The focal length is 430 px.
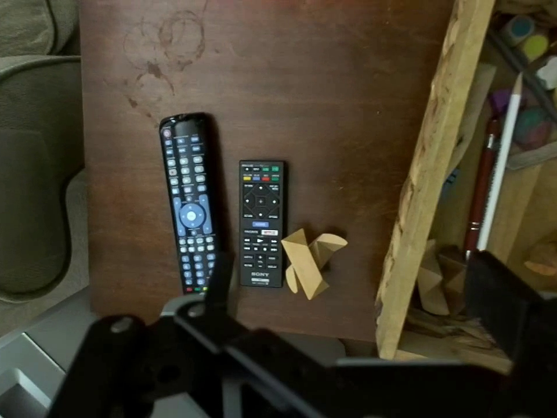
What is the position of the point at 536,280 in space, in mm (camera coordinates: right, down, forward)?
(246, 68, 407)

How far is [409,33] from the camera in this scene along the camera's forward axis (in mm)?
396

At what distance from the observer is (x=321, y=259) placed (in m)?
0.439

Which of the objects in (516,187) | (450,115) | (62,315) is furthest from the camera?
(62,315)

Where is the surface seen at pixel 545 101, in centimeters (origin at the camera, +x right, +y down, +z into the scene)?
(23.2, -9.3, 37.3)

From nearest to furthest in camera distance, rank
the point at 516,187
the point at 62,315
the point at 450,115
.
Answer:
1. the point at 450,115
2. the point at 516,187
3. the point at 62,315

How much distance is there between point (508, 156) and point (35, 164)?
1.615 ft

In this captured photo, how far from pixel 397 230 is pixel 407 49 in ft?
0.553

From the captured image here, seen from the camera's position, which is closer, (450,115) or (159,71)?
(450,115)

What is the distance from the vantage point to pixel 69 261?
1.746ft

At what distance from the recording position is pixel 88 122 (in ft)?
1.533

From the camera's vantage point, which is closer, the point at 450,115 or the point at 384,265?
the point at 450,115

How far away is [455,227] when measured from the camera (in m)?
0.410

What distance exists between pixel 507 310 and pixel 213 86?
368mm

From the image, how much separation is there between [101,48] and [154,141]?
4.42 inches

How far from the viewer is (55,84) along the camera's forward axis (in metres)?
0.526

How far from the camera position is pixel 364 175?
419 mm

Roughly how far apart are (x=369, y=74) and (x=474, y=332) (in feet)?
0.853

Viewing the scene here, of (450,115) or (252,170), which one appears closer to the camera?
(450,115)

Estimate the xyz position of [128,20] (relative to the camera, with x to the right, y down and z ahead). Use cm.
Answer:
(-15.5, -19.5, 44.0)

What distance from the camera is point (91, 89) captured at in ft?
1.509

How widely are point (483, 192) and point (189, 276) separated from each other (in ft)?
0.979

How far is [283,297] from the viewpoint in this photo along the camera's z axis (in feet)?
1.498
